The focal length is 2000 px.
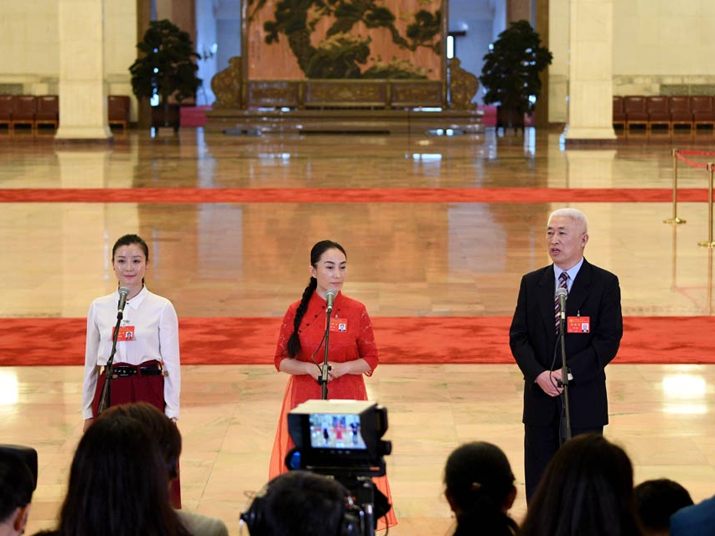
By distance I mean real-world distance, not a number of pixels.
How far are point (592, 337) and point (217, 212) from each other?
18.5 metres

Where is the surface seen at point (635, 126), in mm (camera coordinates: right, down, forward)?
(7825, -3971, 56135)

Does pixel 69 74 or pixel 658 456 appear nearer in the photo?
pixel 658 456

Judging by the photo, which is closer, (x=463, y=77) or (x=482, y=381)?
(x=482, y=381)

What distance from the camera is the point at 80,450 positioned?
4660 millimetres

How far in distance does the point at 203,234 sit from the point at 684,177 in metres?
13.1

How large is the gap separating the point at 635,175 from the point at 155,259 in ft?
49.9

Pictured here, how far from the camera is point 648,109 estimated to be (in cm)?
5468

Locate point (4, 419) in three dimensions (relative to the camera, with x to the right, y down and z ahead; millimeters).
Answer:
(-1987, 852, 11250)

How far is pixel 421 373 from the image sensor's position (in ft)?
42.2

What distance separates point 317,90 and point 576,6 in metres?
13.6

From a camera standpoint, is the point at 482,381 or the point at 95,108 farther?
the point at 95,108

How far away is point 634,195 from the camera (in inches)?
1131

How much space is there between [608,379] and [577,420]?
4.63 meters

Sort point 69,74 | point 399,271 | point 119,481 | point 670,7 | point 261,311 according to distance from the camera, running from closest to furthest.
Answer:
1. point 119,481
2. point 261,311
3. point 399,271
4. point 69,74
5. point 670,7

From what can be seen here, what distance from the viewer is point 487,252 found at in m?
20.9

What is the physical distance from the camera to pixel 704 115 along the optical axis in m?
54.3

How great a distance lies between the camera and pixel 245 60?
58.0m

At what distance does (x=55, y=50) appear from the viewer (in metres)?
58.2

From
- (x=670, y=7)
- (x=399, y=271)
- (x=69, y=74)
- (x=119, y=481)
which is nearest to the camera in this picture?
(x=119, y=481)

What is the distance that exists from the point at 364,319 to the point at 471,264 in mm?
11293

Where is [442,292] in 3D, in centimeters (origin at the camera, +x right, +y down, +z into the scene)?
(73, 21, 1733)

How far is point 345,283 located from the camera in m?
17.9
